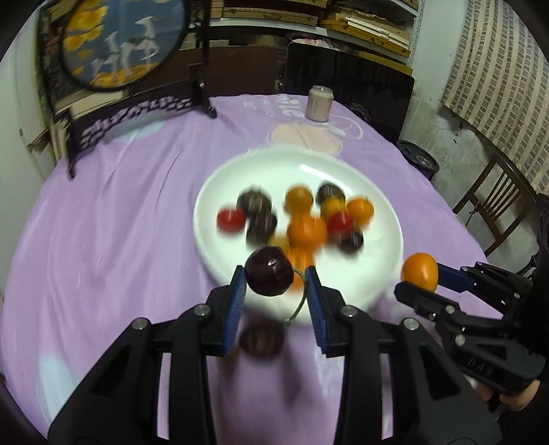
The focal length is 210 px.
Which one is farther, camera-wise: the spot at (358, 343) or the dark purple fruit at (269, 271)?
the dark purple fruit at (269, 271)
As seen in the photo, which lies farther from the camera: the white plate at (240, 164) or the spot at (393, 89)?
the spot at (393, 89)
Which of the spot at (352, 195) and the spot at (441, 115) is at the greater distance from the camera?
the spot at (441, 115)
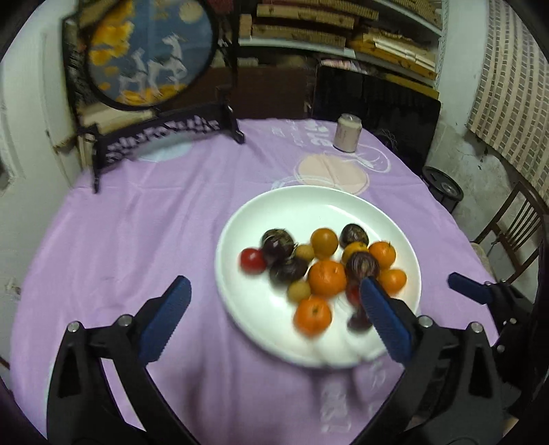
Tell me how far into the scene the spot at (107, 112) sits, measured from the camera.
about 0.829 m
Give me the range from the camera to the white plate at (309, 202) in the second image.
about 0.323 m
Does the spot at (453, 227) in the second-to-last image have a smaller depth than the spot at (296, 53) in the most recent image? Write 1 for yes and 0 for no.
1
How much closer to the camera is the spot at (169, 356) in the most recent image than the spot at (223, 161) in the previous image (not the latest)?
0.180 m
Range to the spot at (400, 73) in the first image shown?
about 0.989 m
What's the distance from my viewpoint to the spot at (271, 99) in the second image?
about 1.036 m
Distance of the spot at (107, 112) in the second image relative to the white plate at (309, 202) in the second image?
about 1.291 m
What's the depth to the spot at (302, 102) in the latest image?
about 1.066 m
